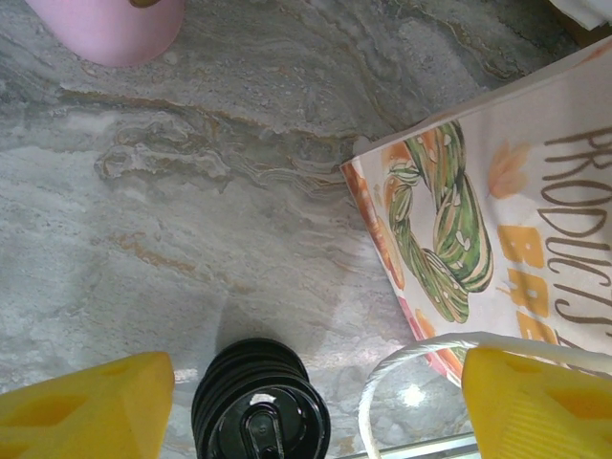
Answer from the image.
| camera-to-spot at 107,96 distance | 30 cm |
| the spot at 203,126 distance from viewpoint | 31 cm |
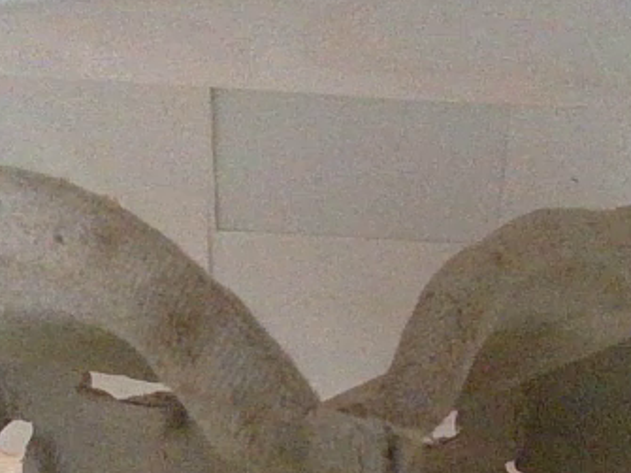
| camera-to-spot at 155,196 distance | 19 cm |
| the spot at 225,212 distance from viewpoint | 19 cm |
